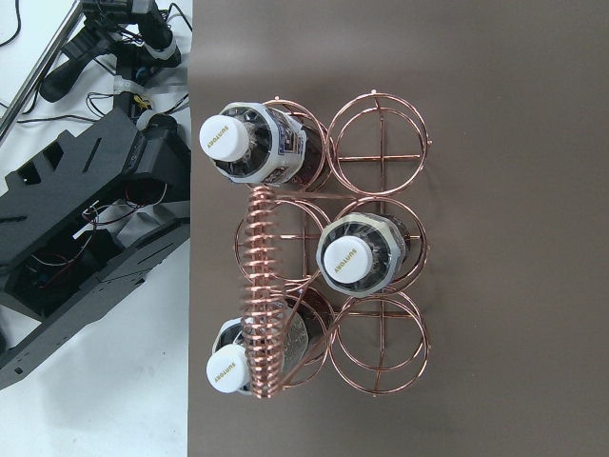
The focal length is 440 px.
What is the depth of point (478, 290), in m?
0.476
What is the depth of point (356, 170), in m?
0.492
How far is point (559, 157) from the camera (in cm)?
45.4
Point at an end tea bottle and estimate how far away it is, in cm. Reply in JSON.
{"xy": [363, 248], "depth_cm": 28.0}
